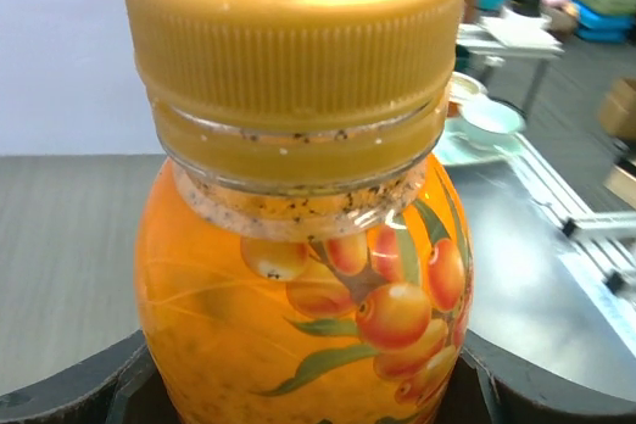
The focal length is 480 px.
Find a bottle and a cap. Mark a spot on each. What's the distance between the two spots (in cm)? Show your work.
Bottle: at (302, 258), depth ≈ 7.0 cm
Cap: at (257, 43), depth ≈ 5.2 cm
Gap across the image ≈ 2.4 cm
Depth gap = 7.0 - 5.2 = 1.8 cm
Total distance = sqrt(gap across the image^2 + depth gap^2) = sqrt(2.4^2 + 1.8^2) = 3.0 cm
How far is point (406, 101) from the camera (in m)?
0.061
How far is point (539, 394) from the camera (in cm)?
7.6
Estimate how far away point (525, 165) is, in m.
0.861
